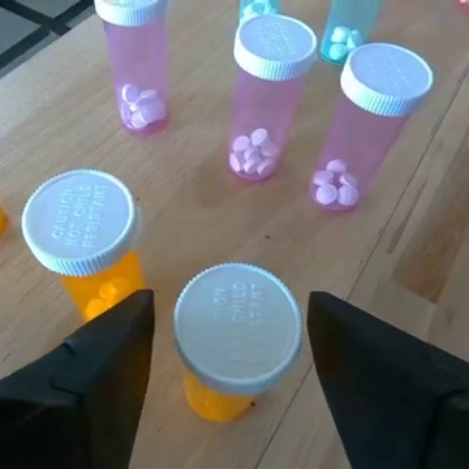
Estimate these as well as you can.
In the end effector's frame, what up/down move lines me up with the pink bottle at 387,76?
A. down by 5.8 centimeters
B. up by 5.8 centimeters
B. up by 5.8 centimeters
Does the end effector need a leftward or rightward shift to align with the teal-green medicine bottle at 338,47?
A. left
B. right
B. right
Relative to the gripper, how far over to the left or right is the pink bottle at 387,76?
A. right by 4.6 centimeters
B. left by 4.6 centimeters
A. right by 4.6 centimeters
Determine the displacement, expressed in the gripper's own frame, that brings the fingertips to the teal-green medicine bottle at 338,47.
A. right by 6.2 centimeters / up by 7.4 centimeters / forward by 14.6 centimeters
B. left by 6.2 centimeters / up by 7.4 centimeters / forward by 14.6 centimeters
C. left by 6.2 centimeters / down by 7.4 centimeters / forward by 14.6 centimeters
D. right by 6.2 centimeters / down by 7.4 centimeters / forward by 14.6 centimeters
A. right by 6.2 centimeters / up by 7.4 centimeters / forward by 14.6 centimeters
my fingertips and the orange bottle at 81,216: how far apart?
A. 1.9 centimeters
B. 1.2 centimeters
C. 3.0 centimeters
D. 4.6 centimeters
D. 4.6 centimeters
